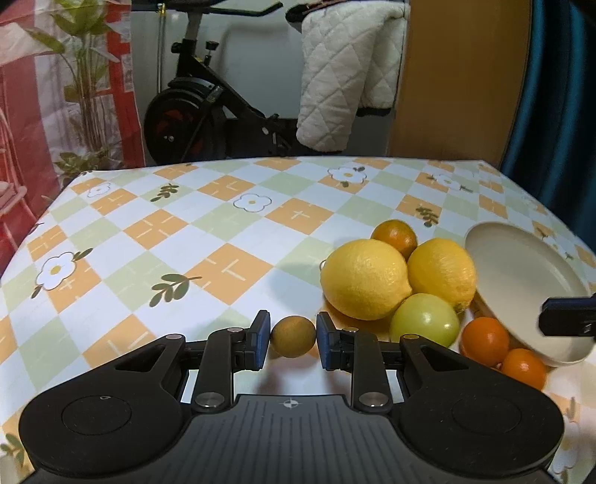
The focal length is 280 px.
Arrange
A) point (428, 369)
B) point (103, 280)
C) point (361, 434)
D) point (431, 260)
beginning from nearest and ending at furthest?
point (361, 434) → point (428, 369) → point (431, 260) → point (103, 280)

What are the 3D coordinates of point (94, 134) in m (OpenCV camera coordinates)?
(-0.637, -0.378, 0.672)

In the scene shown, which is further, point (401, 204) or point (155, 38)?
point (155, 38)

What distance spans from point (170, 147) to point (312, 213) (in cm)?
111.2

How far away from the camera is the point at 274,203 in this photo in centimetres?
32.1

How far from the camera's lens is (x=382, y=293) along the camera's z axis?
0.170m

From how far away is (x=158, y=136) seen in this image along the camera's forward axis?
1.123m

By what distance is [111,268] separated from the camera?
0.736ft

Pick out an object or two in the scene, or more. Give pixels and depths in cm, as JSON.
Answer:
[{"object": "quilted white cloth", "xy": [346, 75], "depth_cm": 64.5}, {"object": "exercise bike", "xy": [193, 111], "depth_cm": 100.5}, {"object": "table", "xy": [167, 231], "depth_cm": 27.2}, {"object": "green apple", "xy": [424, 320], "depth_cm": 15.4}, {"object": "small brown round fruit", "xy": [292, 336], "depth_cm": 15.2}, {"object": "wooden panel", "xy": [461, 75], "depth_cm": 46.3}]

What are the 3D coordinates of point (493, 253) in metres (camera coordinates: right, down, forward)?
(0.230, 0.001, 0.259)

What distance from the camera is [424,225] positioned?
0.306 m

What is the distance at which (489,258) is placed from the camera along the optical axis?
0.253 metres

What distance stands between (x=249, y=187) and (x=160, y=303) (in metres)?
0.199

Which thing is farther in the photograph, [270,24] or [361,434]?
[270,24]

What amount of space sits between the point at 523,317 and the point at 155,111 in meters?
1.396

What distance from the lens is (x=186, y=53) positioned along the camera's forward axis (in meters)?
0.862

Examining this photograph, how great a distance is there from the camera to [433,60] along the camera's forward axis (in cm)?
46.6

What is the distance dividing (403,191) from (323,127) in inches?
18.65
